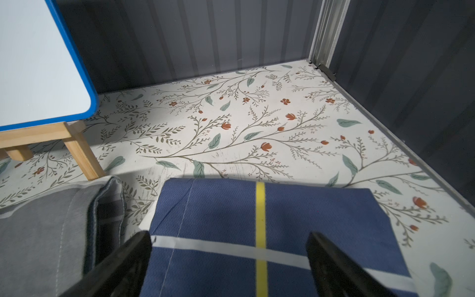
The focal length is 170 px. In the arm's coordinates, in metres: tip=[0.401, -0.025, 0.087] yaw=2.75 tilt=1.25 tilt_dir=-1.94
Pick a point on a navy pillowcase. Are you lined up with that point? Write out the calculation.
Navy pillowcase: pixel (231, 210)
Spot straight below the gripper: (238, 269)
Offset right in the image ≈ -0.006 m
Offset up in the image ≈ 0.047 m
Image right, in the arm's axes = (cos(yaw), sin(yaw)) = (cos(2.75), sin(2.75)) = (-0.924, 0.382)
Image up, in the arm's axes = (-sin(yaw), cos(yaw)) = (-0.382, -0.924)
Move = offset right × image right + offset up × image up = -0.006 × (-0.924, 0.382) + 0.047 × (-0.382, -0.924) = (-0.012, -0.046) m
Goal = tip + move = (0.401, -0.025) + (-0.012, -0.046) = (0.389, -0.071) m
Length of the move = √((-0.012)² + (-0.046)²) = 0.048 m
Lined up (within 0.02 m)? 0.048 ≥ 0.02, so no
